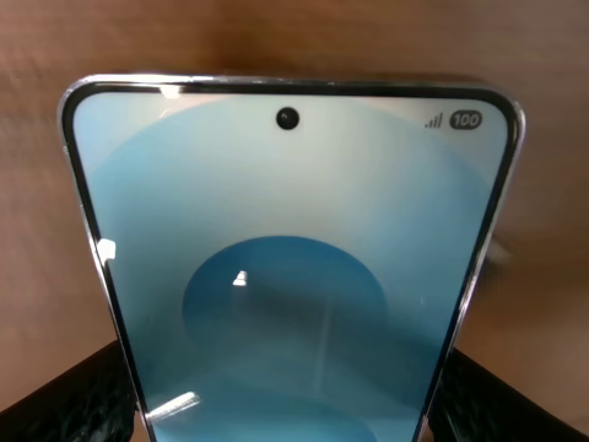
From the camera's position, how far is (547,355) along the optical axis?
0.648ft

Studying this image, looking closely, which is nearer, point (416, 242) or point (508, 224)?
point (416, 242)

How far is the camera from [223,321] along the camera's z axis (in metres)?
0.083

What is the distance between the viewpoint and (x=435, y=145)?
0.216 ft

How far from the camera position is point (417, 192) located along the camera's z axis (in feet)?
0.229

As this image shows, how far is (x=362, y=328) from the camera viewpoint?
0.277 feet

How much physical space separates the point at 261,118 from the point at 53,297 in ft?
0.361

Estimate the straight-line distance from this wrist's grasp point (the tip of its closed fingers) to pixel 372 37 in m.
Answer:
0.082

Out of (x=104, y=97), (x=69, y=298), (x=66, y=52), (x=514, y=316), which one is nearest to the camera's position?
(x=104, y=97)

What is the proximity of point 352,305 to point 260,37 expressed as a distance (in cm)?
6.5

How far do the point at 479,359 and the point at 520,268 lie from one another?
0.192 feet

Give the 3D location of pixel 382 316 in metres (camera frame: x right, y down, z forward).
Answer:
(0.018, 0.020, 0.083)

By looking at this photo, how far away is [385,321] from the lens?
0.083 metres

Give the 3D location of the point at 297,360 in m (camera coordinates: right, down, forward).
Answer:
(0.001, 0.031, 0.088)

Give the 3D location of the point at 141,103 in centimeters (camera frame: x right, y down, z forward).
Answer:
(-2.4, -1.9, 6.3)

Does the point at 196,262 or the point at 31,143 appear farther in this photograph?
the point at 31,143

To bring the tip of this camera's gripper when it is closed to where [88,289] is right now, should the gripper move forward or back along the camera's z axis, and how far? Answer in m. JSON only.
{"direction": "forward", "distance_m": 0.036}

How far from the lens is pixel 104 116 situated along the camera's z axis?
6.4 centimetres

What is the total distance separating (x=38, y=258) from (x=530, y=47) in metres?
0.154

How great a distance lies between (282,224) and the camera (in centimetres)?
7.3

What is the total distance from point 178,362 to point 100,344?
0.078 metres

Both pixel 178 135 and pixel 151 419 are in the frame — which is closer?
pixel 178 135

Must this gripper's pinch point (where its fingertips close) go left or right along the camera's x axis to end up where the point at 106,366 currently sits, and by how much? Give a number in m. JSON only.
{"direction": "left", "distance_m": 0.035}

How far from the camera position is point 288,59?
0.319 feet

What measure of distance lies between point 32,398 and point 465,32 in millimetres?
120

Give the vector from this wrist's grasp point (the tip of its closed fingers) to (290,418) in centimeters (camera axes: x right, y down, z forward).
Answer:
(0.2, 1.4, 0.1)

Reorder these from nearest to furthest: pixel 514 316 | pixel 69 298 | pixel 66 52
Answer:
pixel 66 52, pixel 69 298, pixel 514 316
